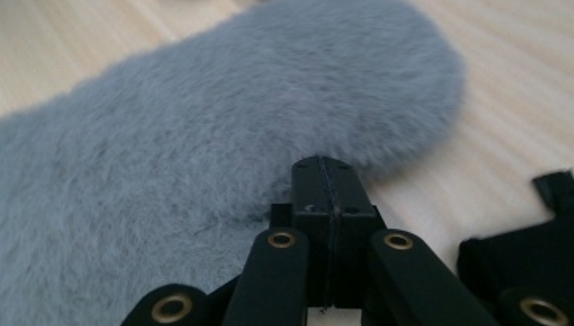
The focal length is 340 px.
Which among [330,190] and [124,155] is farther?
[124,155]

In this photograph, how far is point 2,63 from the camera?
155 millimetres

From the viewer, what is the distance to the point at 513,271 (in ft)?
0.33

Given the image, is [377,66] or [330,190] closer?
[330,190]

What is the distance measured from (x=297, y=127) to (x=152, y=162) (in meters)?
0.05

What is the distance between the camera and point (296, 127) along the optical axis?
0.372 ft

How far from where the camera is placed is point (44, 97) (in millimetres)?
147

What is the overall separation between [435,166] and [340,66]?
0.05 metres

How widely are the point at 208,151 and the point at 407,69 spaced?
0.264 feet

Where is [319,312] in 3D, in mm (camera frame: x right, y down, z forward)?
(9, 42, 97)

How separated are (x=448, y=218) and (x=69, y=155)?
0.13 m

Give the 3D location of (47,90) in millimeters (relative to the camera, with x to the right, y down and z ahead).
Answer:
(-106, -32, 148)

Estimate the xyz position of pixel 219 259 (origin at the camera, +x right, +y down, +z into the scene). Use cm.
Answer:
(-1.8, 2.6, 9.3)

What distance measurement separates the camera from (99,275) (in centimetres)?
8.9

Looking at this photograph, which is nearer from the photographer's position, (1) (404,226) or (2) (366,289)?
(2) (366,289)

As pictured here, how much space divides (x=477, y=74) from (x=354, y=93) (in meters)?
0.07

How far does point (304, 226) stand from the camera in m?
0.08

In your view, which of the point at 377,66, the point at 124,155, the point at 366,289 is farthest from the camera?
the point at 377,66

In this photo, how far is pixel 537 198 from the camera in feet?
0.41

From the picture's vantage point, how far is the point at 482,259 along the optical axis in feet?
0.34

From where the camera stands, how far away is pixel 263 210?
99 millimetres

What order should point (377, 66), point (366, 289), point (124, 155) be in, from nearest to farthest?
point (366, 289)
point (124, 155)
point (377, 66)
